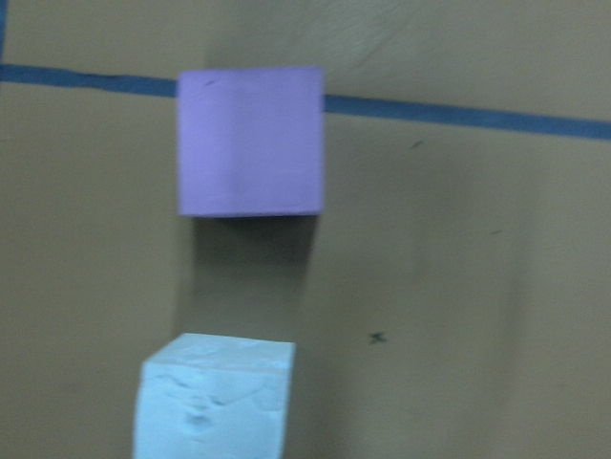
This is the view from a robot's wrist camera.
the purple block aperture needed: 6 centimeters.
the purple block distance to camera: 18 centimeters.
